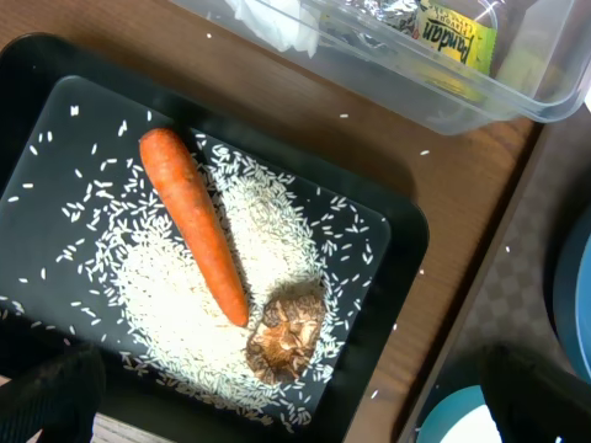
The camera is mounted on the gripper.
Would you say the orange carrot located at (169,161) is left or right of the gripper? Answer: Left.
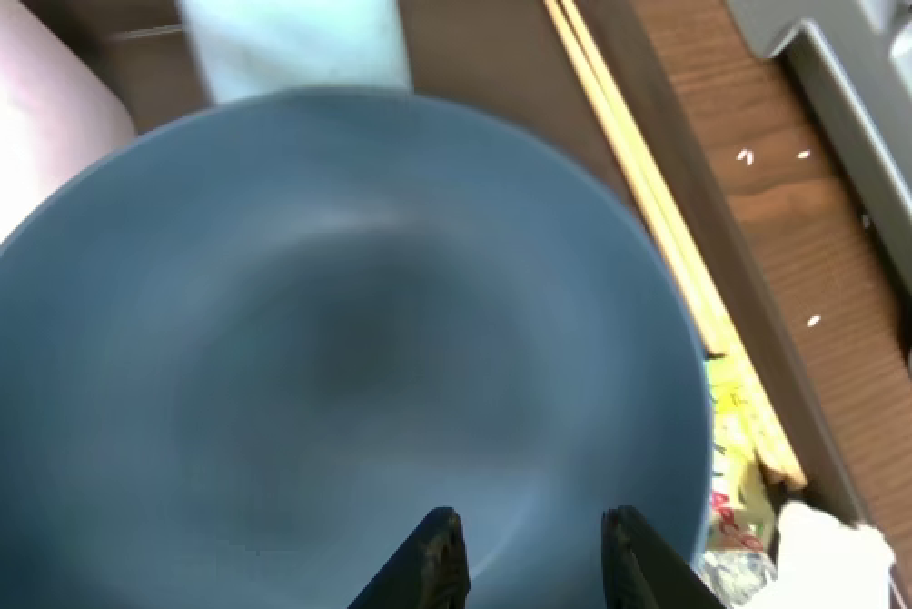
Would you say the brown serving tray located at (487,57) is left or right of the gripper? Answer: Left.
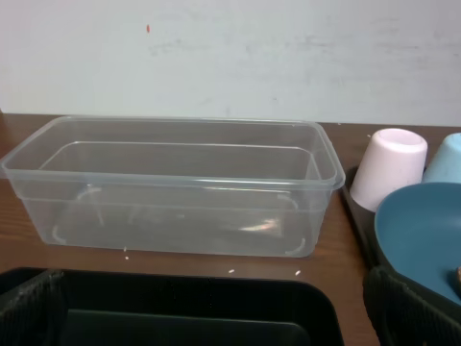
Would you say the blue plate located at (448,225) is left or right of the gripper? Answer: Right.
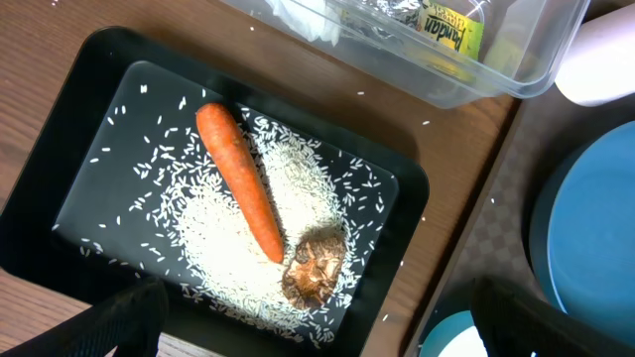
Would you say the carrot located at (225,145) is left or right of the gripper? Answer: Left.
